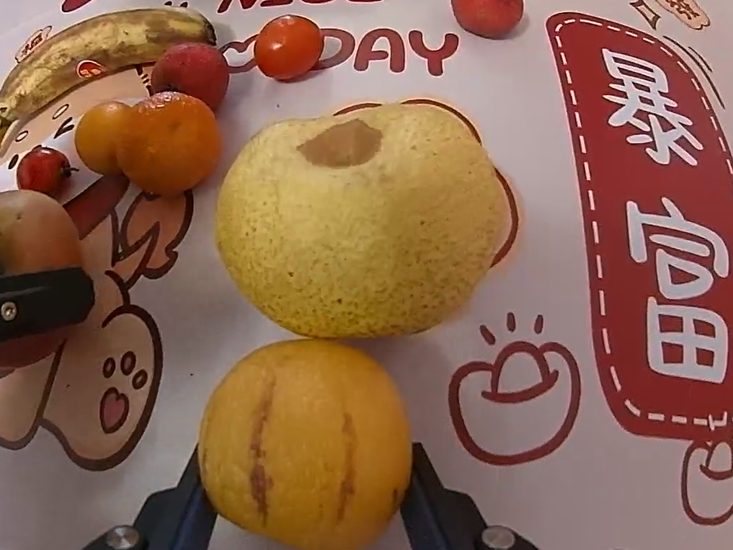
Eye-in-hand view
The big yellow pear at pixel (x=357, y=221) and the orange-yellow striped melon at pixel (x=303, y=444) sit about 4.6 cm from each other.
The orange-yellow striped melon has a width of 5.0 cm.
